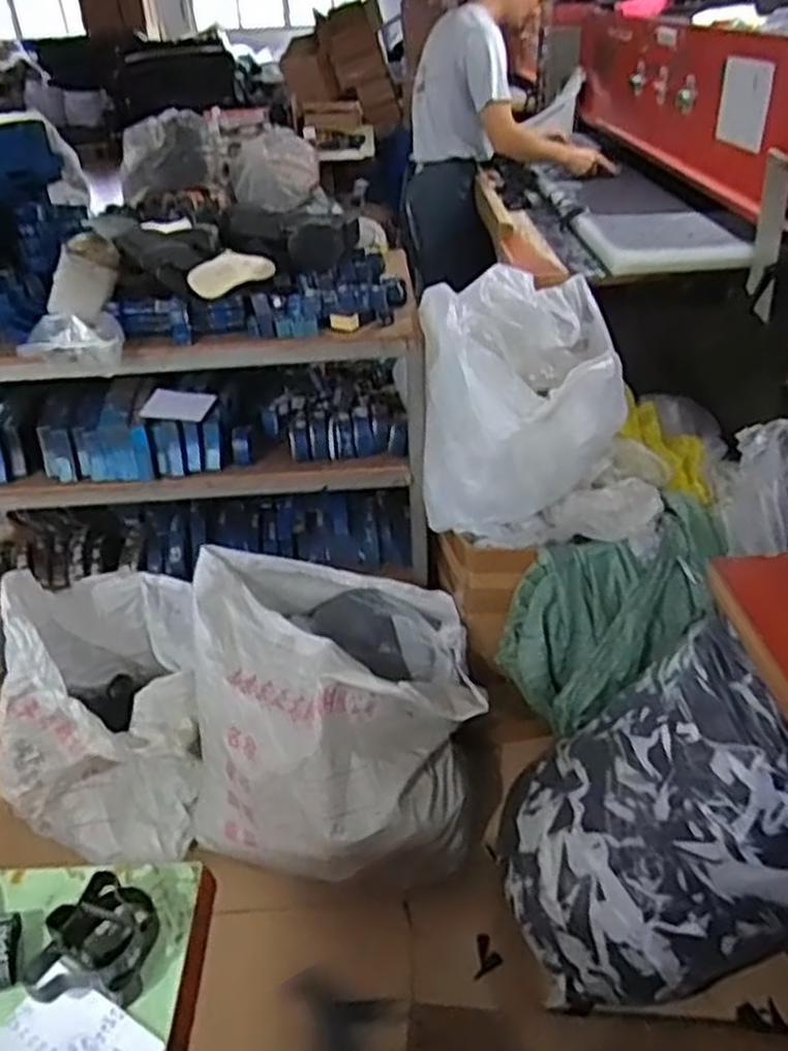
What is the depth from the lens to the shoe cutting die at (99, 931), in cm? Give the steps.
Opposite edges: (103, 871), (48, 1002)
Actual size parallel to the image plane ≈ 14.7 cm
Size in the image = √((103 − 48)² + (1002 − 871)²) = 142 px
Focal length ≈ 790 px
Distance = focal length × actual size / size in the image = 790 × 14.7 / 142 = 81.8 cm
